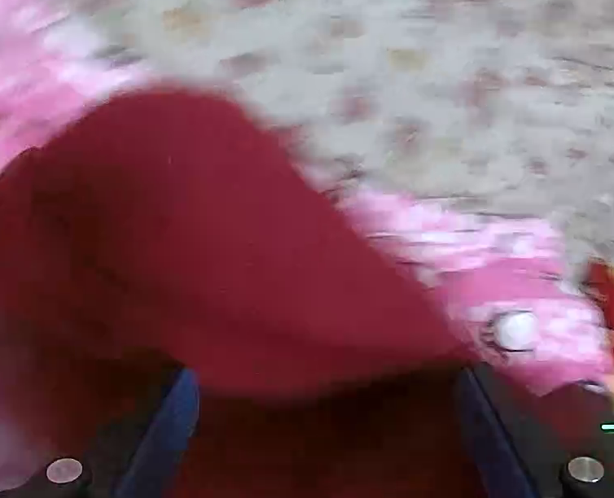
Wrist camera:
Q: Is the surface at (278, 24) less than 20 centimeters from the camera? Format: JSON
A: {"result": false}
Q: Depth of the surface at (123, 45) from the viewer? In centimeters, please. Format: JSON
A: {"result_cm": 23.7}
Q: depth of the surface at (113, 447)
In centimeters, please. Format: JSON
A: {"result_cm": 8.2}
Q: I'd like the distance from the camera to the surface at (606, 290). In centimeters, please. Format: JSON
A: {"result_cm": 55.1}
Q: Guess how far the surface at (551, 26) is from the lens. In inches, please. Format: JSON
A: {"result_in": 16.5}
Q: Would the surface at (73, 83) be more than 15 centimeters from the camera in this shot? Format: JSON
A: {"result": true}
